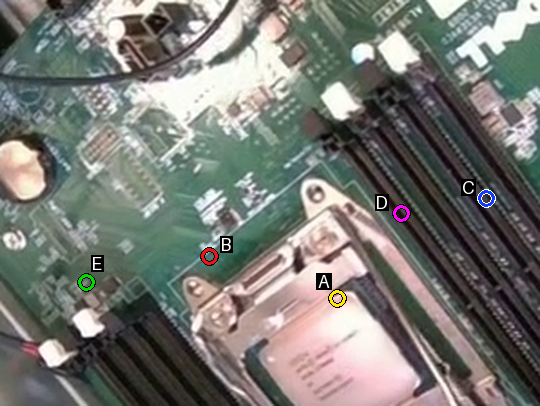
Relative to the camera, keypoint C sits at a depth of 0.192 m.
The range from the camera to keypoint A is 0.214 m.
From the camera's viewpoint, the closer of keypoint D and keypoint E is keypoint D.
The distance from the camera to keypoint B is 0.238 m.
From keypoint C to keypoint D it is 0.025 m.
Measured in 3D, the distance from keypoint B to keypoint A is 0.048 m.
